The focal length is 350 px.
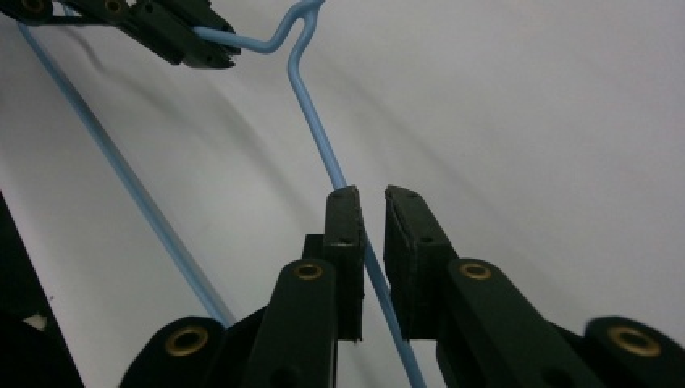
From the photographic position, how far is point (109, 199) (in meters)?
0.177

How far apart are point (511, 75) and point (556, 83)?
26 millimetres

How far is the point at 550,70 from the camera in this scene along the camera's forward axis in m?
0.207

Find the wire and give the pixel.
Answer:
(315, 122)

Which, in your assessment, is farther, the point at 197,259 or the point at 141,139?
the point at 141,139

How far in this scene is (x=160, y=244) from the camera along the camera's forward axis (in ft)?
0.546

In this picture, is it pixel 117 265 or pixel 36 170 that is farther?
pixel 36 170

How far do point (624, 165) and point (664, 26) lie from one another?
0.381 feet

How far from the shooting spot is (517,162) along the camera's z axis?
18.1 centimetres

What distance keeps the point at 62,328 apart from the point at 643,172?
284mm

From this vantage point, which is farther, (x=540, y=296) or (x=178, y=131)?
(x=178, y=131)

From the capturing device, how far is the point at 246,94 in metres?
0.205

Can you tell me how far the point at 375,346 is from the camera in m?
0.145

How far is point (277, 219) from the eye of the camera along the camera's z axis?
0.560ft

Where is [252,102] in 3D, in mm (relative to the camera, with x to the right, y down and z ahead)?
(-51, -52, 202)

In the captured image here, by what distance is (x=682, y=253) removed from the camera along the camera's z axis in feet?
0.520

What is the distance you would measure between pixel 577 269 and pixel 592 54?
0.139 metres

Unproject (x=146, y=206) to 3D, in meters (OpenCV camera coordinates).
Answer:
(-0.098, 0.006, 0.175)
